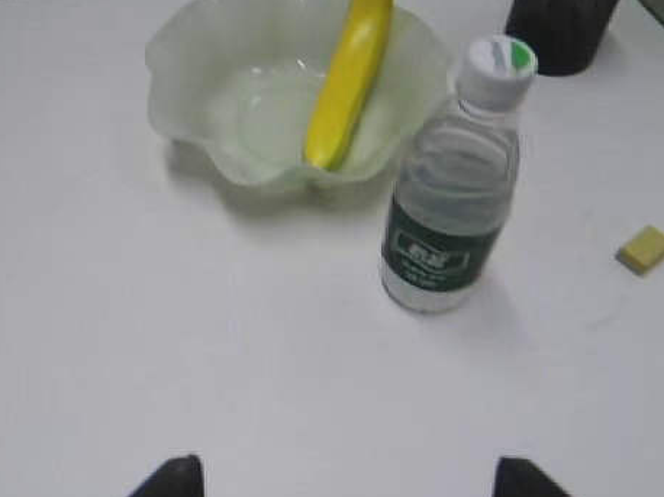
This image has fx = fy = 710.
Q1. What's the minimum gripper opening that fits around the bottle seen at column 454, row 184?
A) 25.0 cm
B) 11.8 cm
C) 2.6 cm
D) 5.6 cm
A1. D

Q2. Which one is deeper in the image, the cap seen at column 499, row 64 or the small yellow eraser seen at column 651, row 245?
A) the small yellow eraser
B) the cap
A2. A

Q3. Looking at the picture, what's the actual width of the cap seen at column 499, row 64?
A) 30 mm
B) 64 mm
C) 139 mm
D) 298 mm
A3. A

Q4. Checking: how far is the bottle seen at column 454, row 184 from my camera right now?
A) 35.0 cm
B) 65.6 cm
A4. A

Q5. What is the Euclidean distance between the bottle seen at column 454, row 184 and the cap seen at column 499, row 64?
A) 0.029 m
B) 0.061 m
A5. B

